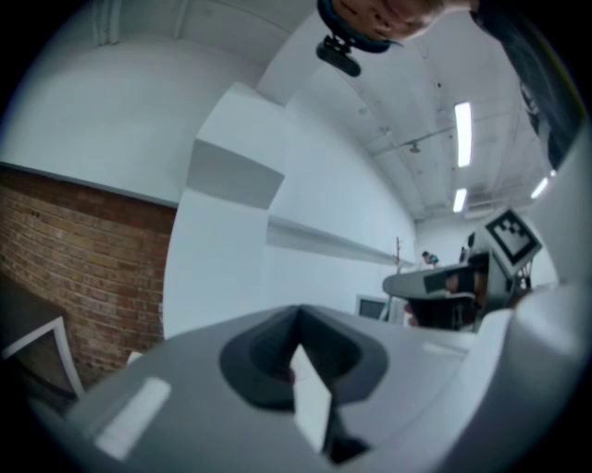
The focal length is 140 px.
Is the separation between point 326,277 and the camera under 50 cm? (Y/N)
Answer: N.
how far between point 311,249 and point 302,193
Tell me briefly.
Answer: Straight line: 42.9 cm.
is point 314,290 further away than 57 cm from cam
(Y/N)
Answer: Y.
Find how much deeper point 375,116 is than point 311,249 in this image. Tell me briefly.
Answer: Around 18.8 cm deeper.
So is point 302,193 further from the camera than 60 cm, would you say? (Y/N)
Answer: Y.
